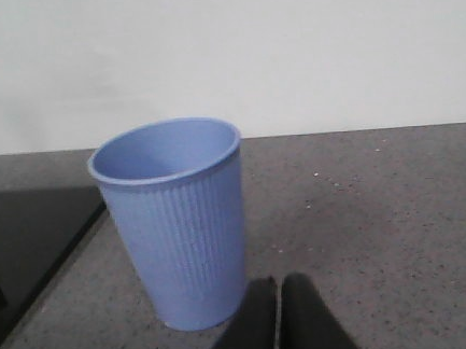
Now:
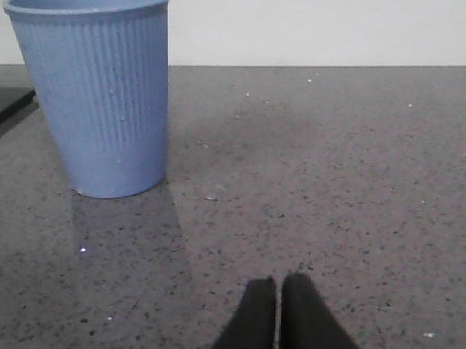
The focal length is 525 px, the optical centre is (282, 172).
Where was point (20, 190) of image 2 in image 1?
[112, 321]
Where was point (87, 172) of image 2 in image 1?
[173, 309]
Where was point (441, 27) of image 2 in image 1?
out of view
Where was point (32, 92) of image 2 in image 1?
hidden
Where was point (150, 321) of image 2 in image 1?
out of view
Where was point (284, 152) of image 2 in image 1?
[361, 255]
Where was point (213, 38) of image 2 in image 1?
[276, 110]
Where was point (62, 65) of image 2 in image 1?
[146, 226]
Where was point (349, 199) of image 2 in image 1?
[436, 323]
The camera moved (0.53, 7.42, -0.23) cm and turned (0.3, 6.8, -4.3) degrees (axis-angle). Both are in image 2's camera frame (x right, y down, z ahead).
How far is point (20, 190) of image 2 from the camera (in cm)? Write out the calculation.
Match in image 1: (112, 321)
Lens distortion: small
With the camera's turn undone = (112, 321) rotated by (-0.3, -6.8, 4.3) degrees = (28, 315)
Disparity in y = 315 - 190 = 125 px
Pixels from centre = 315 - 172 = 143 px
Depth = (focal length · move down - pixels from centre · move ahead) / disparity = (525 · 7.42 - 143 · (-0.23)) / 125 = (3895.5 - (-32.89)) / 125 = 3928.39 / 125 = 31.4 cm
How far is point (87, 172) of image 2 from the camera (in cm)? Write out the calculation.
Match in image 1: (173, 309)
Lens distortion: small
With the camera's turn undone = (173, 309) rotated by (-0.3, -6.8, 4.3) degrees = (95, 305)
Disparity in y = 305 - 172 = 133 px
Pixels from centre = 305 - 172 = 133 px
Depth = (focal length · move down - pixels from centre · move ahead) / disparity = (525 · 7.42 - 133 · (-0.23)) / 133 = (3895.5 - (-30.59)) / 133 = 3926.09 / 133 = 29.5 cm
